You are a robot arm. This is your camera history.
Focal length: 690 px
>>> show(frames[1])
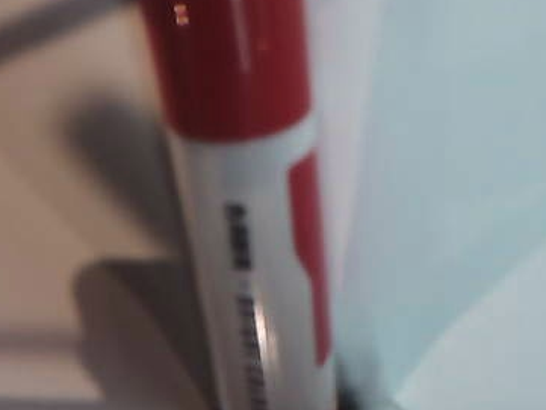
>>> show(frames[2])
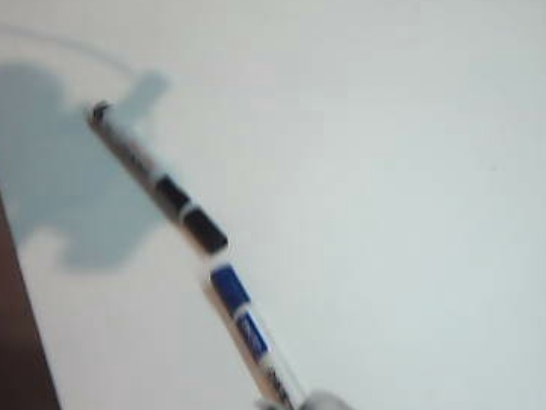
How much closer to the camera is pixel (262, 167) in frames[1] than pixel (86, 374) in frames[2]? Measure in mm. 354
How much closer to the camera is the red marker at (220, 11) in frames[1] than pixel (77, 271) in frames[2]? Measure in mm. 397
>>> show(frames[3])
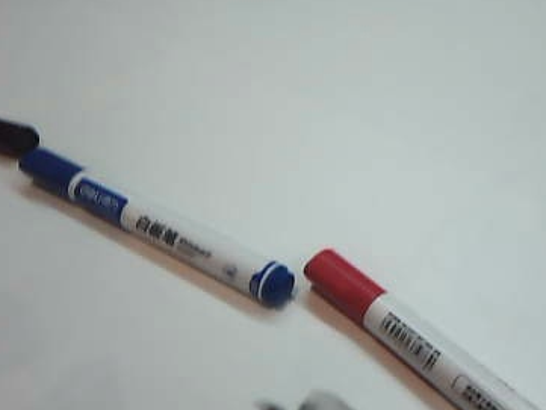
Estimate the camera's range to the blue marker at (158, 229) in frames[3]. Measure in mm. 290
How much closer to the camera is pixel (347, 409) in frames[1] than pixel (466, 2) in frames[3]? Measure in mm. 292
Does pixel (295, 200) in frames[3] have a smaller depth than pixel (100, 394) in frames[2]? Yep
